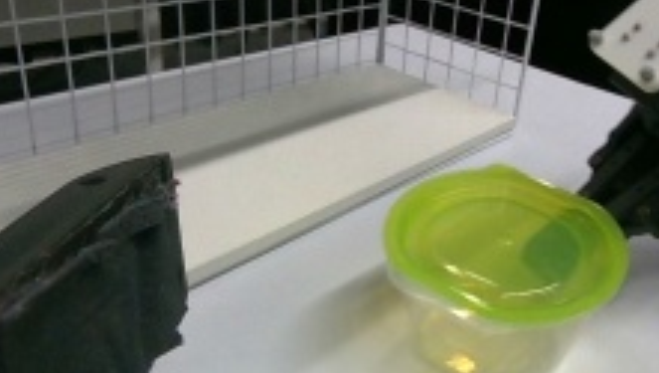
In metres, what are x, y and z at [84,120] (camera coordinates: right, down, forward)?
(-0.169, -0.047, 0.485)

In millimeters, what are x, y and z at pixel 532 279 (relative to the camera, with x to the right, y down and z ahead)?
(90, 41, 279)

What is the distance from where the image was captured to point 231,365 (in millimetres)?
293

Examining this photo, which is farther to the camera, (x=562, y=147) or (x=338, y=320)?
(x=562, y=147)

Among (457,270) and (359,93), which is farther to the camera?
(359,93)

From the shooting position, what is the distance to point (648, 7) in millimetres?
279

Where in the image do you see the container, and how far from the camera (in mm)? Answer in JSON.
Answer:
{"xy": [502, 264], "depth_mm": 291}

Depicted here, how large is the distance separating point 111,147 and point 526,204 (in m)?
0.267

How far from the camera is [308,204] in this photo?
1.283 feet

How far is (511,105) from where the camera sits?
58.0 cm

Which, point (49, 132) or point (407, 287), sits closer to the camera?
point (407, 287)

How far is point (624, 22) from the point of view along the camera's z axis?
0.287 meters

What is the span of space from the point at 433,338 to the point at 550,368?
5.4cm

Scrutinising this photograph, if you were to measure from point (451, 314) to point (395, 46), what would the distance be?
1.601 feet

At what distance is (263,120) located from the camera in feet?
1.602

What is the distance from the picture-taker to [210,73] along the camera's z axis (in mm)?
578

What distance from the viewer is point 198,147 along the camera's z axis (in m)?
0.445

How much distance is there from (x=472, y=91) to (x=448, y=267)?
1.181 feet
